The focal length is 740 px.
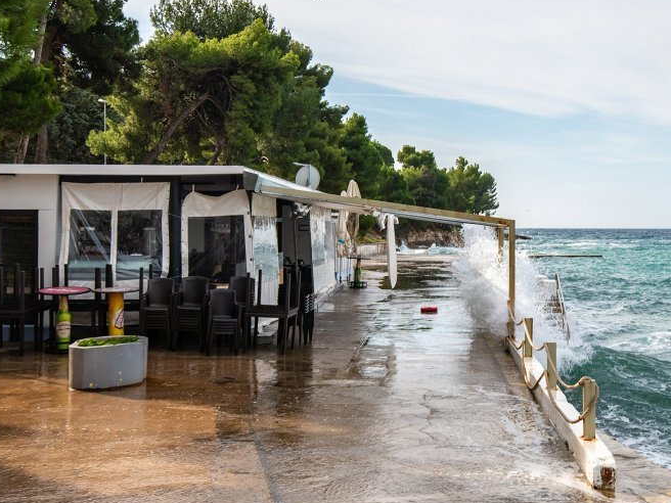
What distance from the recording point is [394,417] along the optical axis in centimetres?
686

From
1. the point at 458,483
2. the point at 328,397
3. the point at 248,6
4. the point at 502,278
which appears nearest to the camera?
the point at 458,483

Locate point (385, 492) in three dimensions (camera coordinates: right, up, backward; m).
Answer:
(0.33, -1.61, -4.94)

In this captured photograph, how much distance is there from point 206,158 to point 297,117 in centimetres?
493

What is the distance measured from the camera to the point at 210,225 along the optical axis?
36.7ft

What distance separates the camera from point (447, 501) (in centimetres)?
478

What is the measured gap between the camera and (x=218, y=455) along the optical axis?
566cm

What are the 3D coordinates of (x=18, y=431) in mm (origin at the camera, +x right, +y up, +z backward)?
(-2690, -1534, -6271)

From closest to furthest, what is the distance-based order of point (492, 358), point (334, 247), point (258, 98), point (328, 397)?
1. point (328, 397)
2. point (492, 358)
3. point (334, 247)
4. point (258, 98)

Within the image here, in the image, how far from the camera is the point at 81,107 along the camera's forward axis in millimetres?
40697

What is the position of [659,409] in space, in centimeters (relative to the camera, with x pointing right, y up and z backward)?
(478, -234, -1091)

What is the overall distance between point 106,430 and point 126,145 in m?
24.8

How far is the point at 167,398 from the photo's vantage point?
7.51m

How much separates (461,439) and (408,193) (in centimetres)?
6831

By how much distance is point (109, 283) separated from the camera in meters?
10.6

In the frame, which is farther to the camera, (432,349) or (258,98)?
(258,98)

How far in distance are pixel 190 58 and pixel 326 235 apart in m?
11.4

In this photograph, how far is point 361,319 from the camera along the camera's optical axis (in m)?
14.2

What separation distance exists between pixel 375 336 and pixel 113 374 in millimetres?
5026

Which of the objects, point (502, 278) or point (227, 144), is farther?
point (227, 144)

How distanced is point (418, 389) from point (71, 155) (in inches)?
1403

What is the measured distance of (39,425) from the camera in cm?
646

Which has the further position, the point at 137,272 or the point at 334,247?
the point at 334,247
